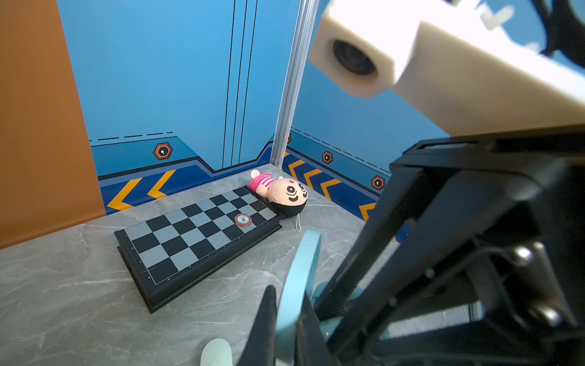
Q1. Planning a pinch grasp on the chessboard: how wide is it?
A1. 15.7 centimeters

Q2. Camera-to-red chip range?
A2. 47.9 centimeters

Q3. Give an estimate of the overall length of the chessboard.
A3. 31.3 centimeters

